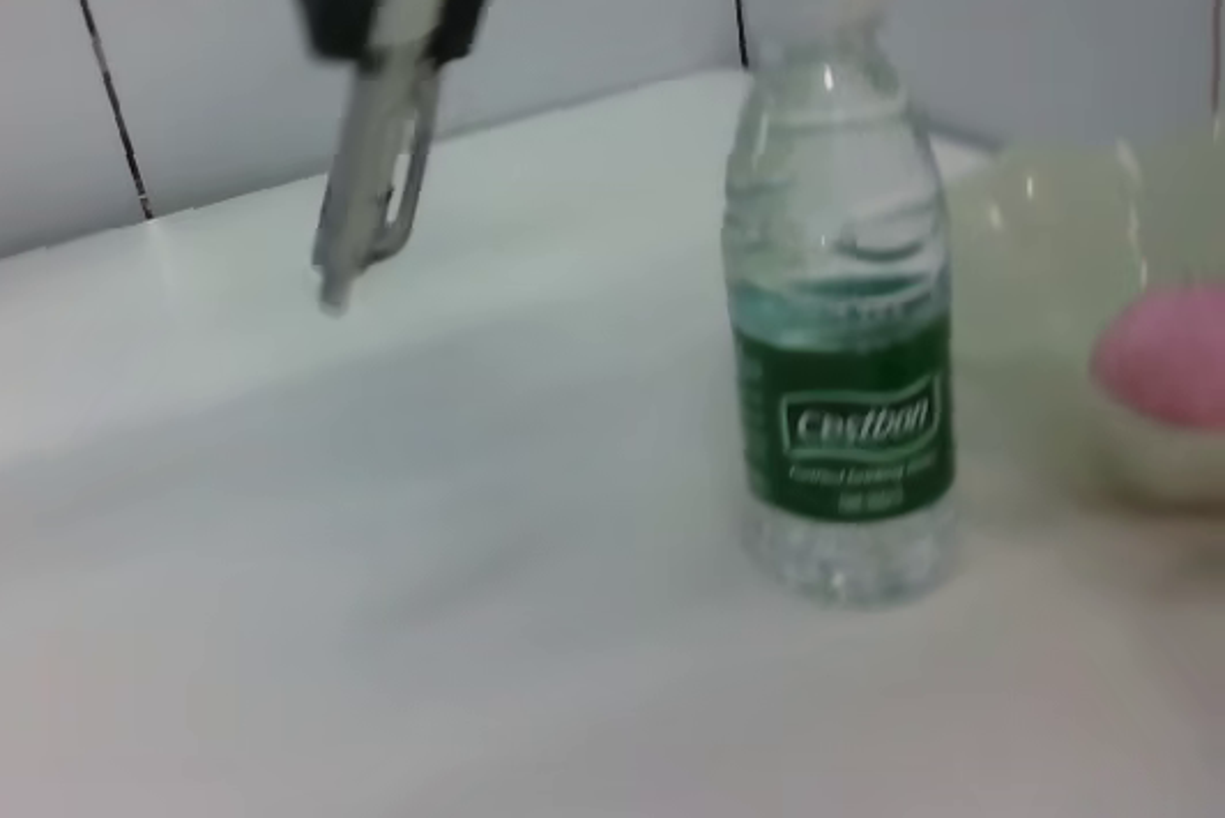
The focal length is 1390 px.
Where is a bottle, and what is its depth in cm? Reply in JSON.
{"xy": [839, 220], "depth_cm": 34.9}
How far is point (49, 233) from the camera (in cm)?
80.7
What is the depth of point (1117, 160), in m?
0.535
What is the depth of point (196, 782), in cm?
36.6
